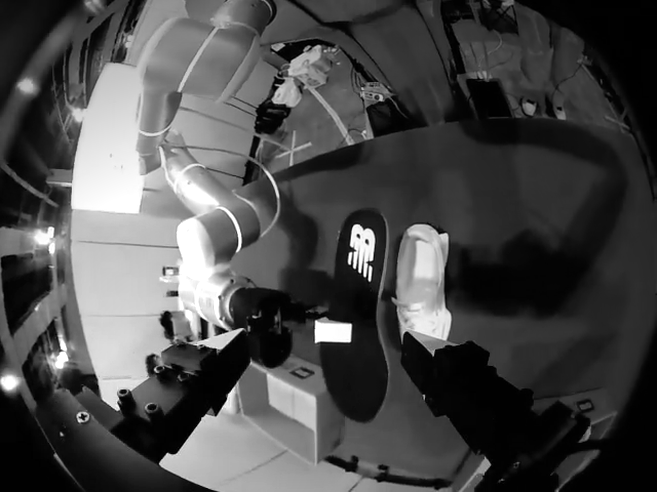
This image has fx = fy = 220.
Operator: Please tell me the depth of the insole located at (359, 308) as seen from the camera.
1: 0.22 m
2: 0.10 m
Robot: 1
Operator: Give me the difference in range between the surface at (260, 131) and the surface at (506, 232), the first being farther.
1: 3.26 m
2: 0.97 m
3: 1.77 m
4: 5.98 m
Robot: 3
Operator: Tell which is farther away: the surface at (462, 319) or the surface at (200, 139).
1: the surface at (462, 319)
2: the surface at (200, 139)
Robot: 2
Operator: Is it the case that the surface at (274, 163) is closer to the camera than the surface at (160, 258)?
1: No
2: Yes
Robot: 1
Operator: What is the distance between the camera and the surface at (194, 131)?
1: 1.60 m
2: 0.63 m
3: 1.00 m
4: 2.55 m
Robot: 1
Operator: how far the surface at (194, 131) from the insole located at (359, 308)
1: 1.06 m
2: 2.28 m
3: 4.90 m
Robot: 2
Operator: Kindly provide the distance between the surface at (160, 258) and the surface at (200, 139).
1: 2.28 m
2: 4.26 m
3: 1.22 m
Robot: 3
